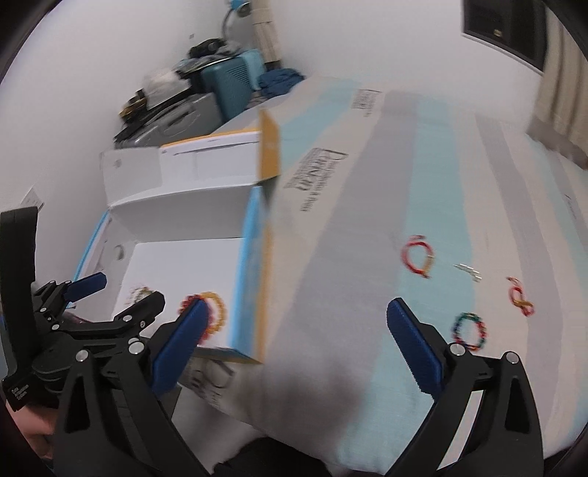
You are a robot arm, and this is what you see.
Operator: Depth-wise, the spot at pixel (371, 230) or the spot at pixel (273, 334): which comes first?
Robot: the spot at pixel (273, 334)
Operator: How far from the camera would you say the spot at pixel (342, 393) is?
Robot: approximately 244 mm
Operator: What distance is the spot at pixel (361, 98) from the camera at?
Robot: approximately 828 mm
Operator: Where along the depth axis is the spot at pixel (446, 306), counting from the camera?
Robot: approximately 296 mm
